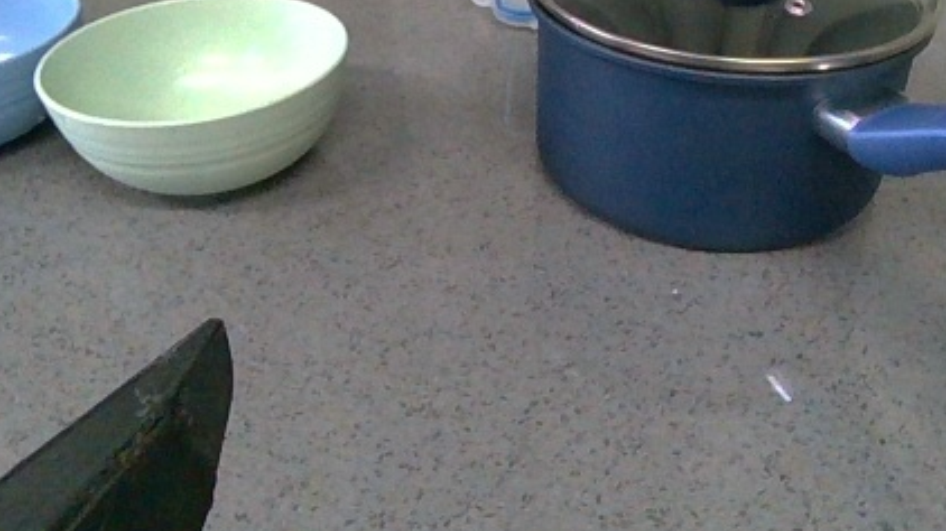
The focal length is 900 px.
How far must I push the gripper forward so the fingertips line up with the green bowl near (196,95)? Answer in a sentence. The approach-axis offset between the TCP and the green bowl near (196,95) is 32.5 cm.
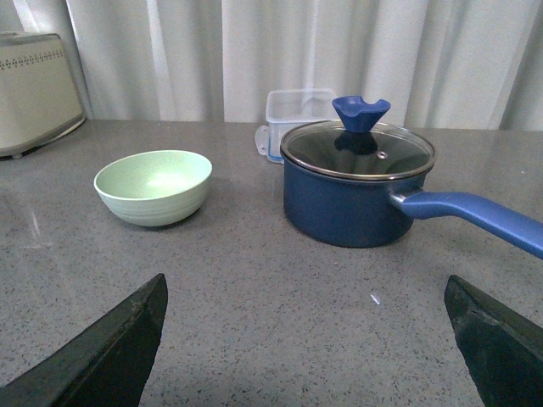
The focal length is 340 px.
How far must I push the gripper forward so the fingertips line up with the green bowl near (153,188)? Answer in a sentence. The approach-axis offset between the TCP and the green bowl near (153,188) is 32.5 cm.
